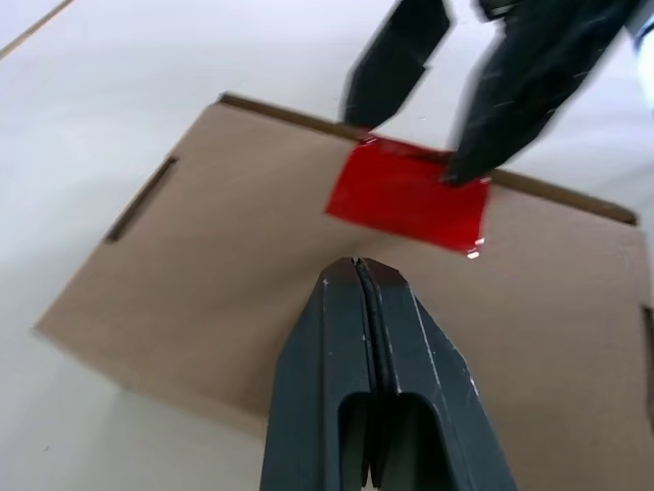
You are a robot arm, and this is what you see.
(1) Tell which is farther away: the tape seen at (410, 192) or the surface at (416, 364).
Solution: It's the tape seen at (410, 192).
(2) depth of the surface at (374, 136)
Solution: It's roughly 0.132 m from the lens.
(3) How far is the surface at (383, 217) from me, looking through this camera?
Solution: Roughly 0.113 m from the viewpoint.
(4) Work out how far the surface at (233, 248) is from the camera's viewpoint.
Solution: 0.109 m, roughly.
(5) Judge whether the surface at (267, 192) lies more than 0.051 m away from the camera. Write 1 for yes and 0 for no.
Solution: 1
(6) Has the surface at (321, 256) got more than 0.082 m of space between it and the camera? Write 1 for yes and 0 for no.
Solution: 1
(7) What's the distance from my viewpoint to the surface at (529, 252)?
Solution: About 0.110 m.
